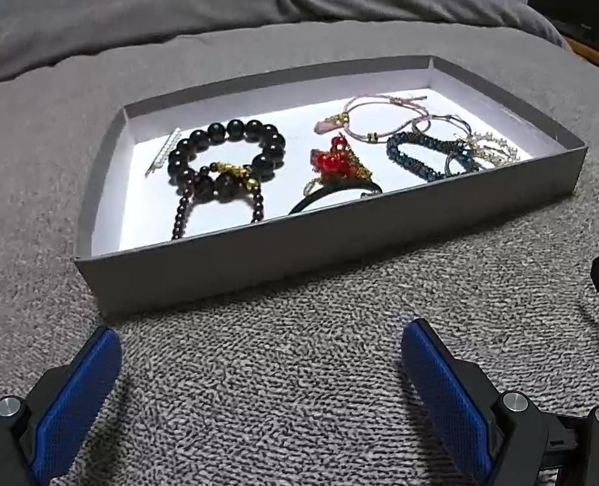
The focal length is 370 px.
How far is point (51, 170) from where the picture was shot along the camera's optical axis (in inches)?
9.72

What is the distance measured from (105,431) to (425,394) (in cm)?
10.7

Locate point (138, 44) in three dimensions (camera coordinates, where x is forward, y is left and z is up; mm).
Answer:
(573, 298, 377)

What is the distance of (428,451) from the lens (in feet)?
0.321

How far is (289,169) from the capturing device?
0.229m

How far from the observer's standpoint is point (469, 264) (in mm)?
159

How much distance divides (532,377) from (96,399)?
148 millimetres

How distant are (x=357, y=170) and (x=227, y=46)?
0.406 meters

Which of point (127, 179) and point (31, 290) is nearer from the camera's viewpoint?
point (31, 290)

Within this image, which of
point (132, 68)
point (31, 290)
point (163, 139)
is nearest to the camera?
point (31, 290)

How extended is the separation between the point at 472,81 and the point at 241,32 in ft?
1.483

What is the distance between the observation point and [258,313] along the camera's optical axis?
14.5 cm

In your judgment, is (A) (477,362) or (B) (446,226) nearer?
(A) (477,362)

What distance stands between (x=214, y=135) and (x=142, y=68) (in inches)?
11.46

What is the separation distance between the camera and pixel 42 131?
0.311 metres

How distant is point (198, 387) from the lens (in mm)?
119

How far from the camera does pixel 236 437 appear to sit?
10.6 cm

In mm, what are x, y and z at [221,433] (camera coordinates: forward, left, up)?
(107, 24, -63)

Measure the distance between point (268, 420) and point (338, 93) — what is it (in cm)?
27.5

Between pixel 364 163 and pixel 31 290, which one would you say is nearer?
pixel 31 290

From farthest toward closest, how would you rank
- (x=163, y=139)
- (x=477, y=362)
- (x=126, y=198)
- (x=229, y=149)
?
1. (x=163, y=139)
2. (x=229, y=149)
3. (x=126, y=198)
4. (x=477, y=362)

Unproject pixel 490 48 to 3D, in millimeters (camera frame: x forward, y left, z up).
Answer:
(493, -331, 318)

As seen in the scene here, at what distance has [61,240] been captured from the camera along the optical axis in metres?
0.186
